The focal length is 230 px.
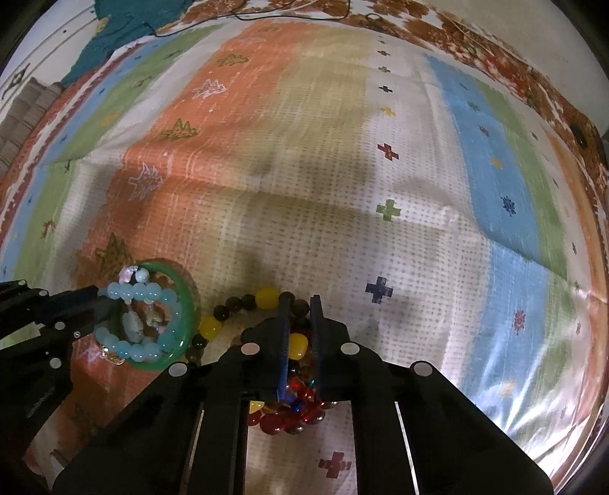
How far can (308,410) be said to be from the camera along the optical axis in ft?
0.322

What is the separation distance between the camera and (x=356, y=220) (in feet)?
0.471

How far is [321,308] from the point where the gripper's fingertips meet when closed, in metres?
0.026

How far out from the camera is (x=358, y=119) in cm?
17.8

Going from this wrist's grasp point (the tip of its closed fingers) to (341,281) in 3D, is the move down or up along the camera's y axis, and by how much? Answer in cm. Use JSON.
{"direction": "up", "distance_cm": 1.8}

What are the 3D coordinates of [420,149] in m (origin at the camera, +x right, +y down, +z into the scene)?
(0.100, -0.085, 0.170)

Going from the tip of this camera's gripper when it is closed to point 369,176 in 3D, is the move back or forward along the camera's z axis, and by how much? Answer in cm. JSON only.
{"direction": "forward", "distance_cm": 2.6}

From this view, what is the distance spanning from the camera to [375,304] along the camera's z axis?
12.7 cm

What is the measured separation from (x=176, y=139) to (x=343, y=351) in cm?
20.4

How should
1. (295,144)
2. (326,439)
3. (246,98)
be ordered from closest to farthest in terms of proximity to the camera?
(326,439) < (295,144) < (246,98)

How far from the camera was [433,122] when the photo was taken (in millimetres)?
188

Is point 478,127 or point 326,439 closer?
point 326,439

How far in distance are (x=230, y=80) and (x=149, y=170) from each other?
0.134m

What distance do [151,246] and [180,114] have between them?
0.458ft

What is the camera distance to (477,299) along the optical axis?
0.126 m

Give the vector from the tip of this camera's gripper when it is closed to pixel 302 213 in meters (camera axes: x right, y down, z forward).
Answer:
(-0.002, -0.059, 0.016)

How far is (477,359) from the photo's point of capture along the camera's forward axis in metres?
0.115

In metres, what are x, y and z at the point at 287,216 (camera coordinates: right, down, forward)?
(-0.010, -0.020, 0.144)

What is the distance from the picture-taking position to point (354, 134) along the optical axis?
0.170 meters

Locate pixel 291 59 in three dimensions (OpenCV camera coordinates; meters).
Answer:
(-0.015, -0.230, 0.215)

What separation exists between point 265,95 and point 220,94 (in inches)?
1.95

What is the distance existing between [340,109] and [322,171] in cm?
7.8

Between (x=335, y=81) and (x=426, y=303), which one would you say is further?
(x=335, y=81)

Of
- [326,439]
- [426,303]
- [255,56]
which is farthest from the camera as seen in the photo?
[255,56]

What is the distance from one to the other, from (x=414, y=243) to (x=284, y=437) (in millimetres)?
143

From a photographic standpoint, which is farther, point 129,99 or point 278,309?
point 129,99

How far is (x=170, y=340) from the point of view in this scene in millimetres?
112
